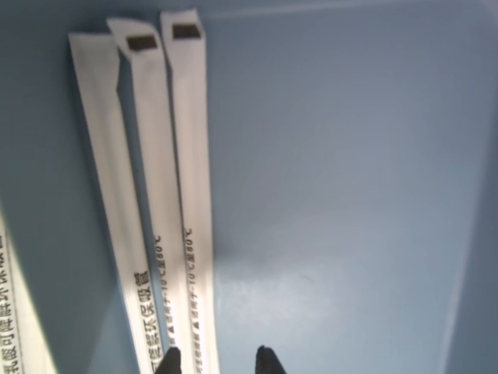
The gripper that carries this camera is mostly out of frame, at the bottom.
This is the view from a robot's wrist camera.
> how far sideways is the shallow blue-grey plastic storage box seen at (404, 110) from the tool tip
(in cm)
7.3 cm right, roughly.
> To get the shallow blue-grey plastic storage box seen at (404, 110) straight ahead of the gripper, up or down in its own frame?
Go up.
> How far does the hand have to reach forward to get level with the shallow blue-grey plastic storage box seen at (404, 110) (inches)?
1.9 in in the pointing direction.
